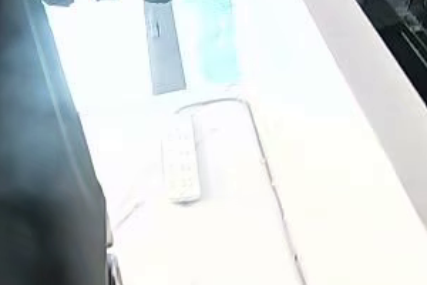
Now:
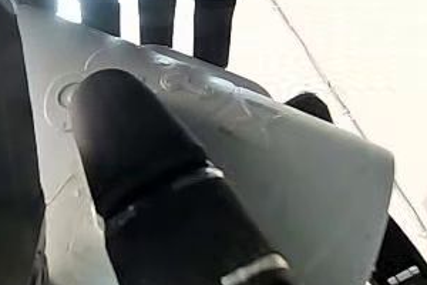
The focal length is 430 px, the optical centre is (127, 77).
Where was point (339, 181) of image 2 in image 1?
out of view
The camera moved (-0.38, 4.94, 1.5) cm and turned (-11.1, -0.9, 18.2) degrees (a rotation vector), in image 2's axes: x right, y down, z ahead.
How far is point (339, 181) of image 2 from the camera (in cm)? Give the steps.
Match in image 1: out of view, so can't triangulate
Depth by eye ≈ 8.1 cm
